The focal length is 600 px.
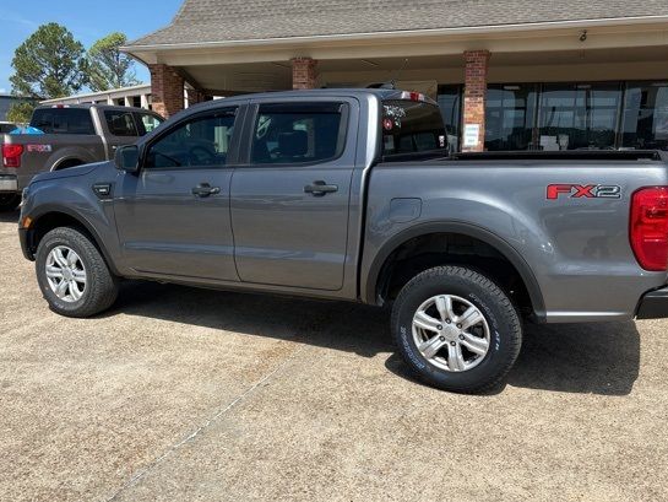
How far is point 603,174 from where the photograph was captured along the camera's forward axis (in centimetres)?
313

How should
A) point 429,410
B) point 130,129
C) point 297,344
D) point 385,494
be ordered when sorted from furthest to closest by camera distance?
1. point 130,129
2. point 297,344
3. point 429,410
4. point 385,494

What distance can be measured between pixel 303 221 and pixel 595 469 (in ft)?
7.28

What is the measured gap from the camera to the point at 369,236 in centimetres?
377

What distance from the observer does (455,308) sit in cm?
364

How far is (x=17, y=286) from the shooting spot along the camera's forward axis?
611 cm

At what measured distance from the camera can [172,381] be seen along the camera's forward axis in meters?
3.82

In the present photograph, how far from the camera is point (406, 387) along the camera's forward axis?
372 centimetres

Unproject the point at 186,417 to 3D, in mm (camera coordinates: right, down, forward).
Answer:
(-815, 925, 3355)

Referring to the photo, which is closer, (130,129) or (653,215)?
(653,215)

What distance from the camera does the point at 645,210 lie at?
306 cm

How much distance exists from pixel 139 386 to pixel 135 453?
31.8 inches

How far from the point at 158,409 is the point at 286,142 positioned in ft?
6.25

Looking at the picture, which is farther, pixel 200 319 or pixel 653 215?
pixel 200 319

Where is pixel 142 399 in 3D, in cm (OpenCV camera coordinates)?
(-113, 88, 358)

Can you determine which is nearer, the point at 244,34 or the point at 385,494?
the point at 385,494

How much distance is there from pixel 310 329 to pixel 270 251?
94 centimetres

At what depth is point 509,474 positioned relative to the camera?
2787mm

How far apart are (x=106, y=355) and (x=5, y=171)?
21.0 ft

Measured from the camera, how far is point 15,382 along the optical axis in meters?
3.80

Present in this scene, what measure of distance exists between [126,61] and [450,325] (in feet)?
261

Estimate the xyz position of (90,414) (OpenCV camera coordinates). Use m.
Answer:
(-1.36, 0.91, 3.40)

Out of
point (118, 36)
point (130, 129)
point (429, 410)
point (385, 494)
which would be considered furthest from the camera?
point (118, 36)
